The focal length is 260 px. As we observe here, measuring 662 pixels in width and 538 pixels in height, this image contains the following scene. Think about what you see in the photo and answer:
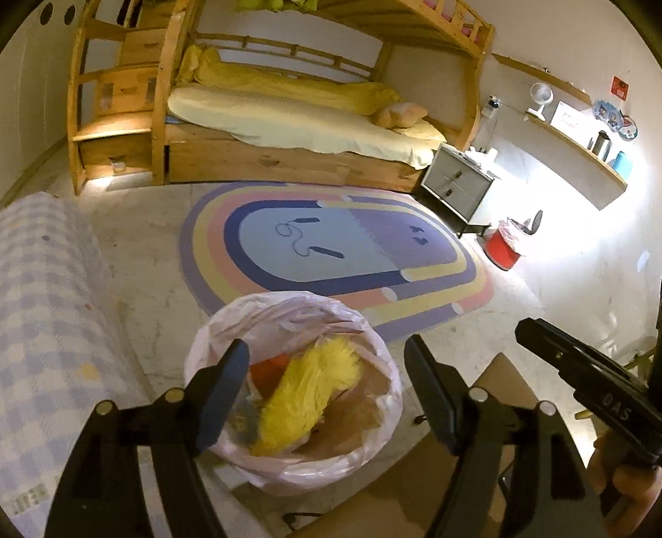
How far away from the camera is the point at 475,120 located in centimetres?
145.9

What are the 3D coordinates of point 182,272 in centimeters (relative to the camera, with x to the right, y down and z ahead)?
(-42.9, 0.8, 67.8)

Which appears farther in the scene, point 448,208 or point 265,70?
point 265,70

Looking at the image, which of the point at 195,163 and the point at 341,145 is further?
the point at 341,145

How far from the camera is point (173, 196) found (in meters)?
0.93

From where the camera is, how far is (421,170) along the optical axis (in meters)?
1.57

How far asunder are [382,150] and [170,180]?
109.7cm

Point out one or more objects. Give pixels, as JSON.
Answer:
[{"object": "yellow foam net", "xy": [306, 399]}]

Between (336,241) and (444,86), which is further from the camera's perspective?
(444,86)

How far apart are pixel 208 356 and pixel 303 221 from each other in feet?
2.70

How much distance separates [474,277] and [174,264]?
4.194ft

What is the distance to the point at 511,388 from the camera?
0.34 m

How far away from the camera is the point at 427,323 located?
83.6 centimetres

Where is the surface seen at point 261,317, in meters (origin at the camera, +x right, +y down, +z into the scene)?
(-0.104, 0.072, 0.381)

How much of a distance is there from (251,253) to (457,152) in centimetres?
143.0

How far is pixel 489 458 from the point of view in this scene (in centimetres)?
4.5

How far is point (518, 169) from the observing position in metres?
1.31

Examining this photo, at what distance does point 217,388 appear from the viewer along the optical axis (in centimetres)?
7.8
